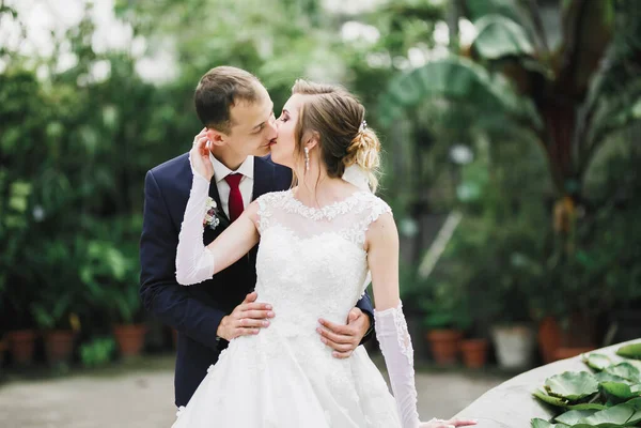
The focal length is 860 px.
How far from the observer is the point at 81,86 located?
9016mm

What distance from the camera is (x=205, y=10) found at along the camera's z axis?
32.3 feet

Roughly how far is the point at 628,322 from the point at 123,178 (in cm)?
547

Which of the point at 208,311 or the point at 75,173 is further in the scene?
the point at 75,173

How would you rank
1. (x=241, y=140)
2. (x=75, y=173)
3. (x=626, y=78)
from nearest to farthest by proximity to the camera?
1. (x=241, y=140)
2. (x=626, y=78)
3. (x=75, y=173)

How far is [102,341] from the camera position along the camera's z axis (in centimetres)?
871

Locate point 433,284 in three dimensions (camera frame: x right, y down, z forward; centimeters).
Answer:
(115, 71, 880)

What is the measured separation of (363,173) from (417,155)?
6970mm

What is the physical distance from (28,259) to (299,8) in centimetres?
419

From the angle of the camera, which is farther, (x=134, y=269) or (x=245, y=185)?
(x=134, y=269)

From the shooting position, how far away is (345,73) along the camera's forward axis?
9.61m

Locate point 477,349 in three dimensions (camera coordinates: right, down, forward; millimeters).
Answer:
(1507, 1302, 8305)

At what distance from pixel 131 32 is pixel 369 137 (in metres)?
7.13

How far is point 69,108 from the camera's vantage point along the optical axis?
8.73 meters

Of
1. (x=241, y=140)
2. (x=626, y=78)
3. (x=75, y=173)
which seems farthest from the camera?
(x=75, y=173)

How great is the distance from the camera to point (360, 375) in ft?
8.39

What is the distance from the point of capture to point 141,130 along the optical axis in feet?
30.7

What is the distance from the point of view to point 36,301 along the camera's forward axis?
8648 mm

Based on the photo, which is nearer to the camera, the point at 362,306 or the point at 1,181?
the point at 362,306

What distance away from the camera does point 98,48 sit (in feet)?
29.6

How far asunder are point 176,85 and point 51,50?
1.35 meters

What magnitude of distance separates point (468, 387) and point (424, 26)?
4187mm

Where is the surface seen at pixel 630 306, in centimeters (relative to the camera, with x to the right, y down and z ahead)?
(267, 80, 743)
